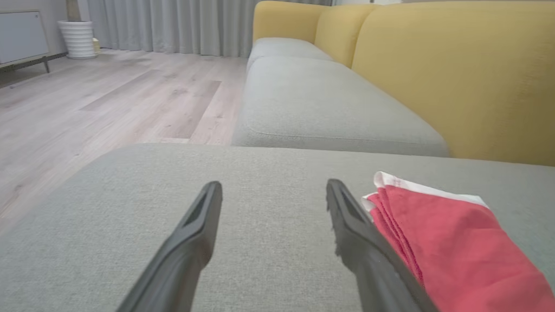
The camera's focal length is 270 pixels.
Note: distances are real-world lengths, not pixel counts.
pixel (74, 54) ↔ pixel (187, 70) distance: 51.1 inches
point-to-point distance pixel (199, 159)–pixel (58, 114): 61.1 inches
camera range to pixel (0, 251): 9.9 inches
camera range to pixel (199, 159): 16.9 inches
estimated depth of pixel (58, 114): 57.8 inches
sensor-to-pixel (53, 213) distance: 12.0 inches
